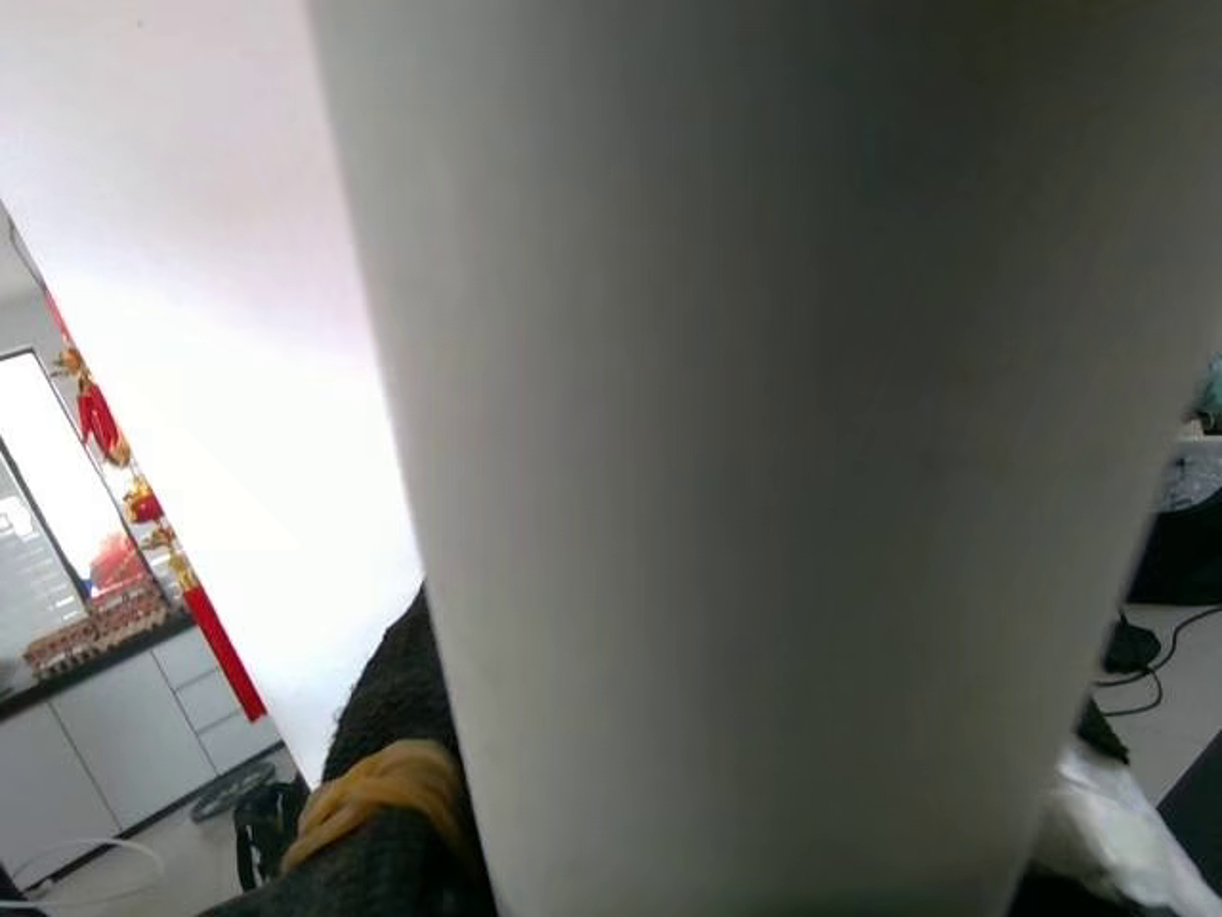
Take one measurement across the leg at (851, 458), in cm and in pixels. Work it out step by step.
Physical span ≈ 5.4 cm
Opposite edges: (400, 458), (1165, 458)
Apparent span = 1165 − 400 = 765 px
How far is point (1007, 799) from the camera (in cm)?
5.3
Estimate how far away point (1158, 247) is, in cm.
4.5
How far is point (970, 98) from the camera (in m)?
0.04
